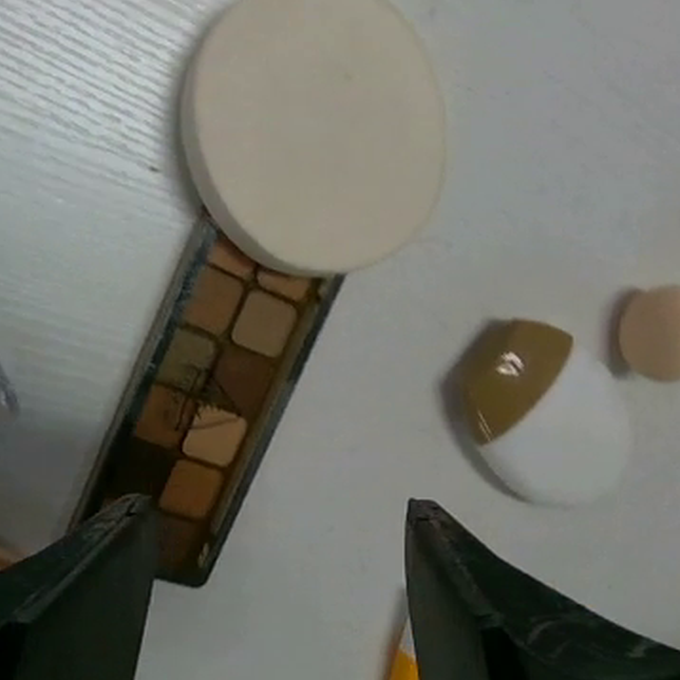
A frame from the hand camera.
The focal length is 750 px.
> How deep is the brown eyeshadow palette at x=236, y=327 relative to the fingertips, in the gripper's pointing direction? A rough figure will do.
About 10 centimetres along the axis.
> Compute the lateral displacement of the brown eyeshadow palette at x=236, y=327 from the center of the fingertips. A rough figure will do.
Around 2 centimetres to the left.
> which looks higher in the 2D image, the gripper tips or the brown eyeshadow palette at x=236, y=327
In the 2D image, the brown eyeshadow palette at x=236, y=327 appears higher than the gripper tips.
